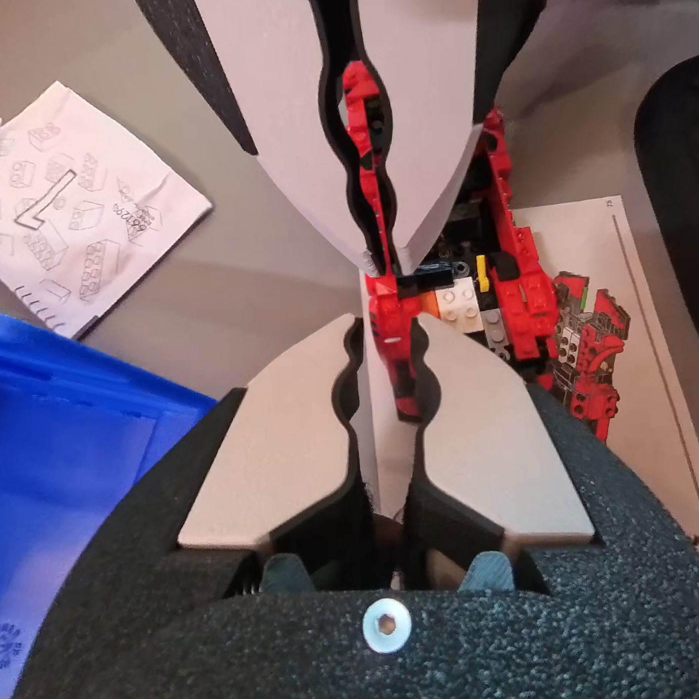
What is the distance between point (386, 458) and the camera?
0.164 m

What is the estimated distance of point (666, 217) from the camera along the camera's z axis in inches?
6.63

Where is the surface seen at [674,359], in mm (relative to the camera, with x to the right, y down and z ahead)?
(137, 4, 156)

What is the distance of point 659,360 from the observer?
15.6 centimetres

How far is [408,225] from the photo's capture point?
0.121 meters

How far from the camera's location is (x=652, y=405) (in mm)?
152

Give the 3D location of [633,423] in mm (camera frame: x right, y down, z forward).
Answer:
(115, 30, 151)

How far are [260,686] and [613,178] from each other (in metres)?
0.229

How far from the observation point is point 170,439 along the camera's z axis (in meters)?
0.167

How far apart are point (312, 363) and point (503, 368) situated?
48 mm

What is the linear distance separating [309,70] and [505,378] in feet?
0.288

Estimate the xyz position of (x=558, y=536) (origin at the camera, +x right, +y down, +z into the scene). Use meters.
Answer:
(0.033, 0.030, 0.061)

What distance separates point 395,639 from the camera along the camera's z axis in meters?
0.052

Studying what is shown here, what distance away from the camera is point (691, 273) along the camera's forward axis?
0.158 m

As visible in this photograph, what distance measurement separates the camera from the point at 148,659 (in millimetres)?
50
